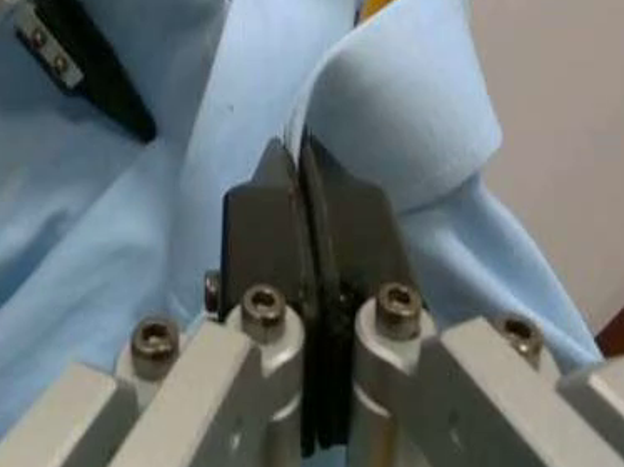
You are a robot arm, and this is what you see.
<question>2000 mm: is point x=548, y=12 farther than that from the camera?</question>
<answer>No.</answer>
<question>1200 mm: is point x=579, y=279 farther than that from the camera?</question>
<answer>No.</answer>
<question>1000 mm: is point x=548, y=50 farther than that from the camera?</question>
<answer>No.</answer>
<question>180 mm: is point x=394, y=316 farther than that from the camera?</question>
<answer>No.</answer>
<question>390 mm: is point x=561, y=80 farther than that from the camera?</question>
<answer>Yes.</answer>
<question>1000 mm: is point x=621, y=137 farther than that from the camera?</question>
<answer>No.</answer>
<question>Measure how far point x=508, y=100 and point x=561, y=80 are from each other. Use mm.</question>
<answer>Approximately 62 mm.</answer>
